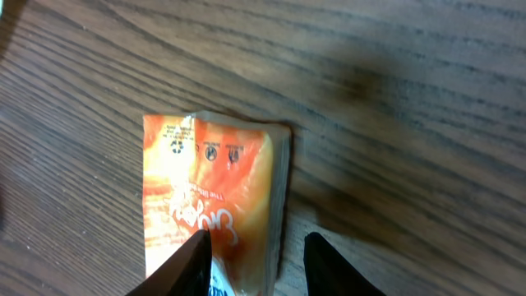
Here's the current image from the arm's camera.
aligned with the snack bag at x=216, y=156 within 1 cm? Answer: no
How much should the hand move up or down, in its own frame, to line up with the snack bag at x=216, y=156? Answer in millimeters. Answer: up 28
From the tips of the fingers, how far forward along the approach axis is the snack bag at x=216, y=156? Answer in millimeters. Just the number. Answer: 15
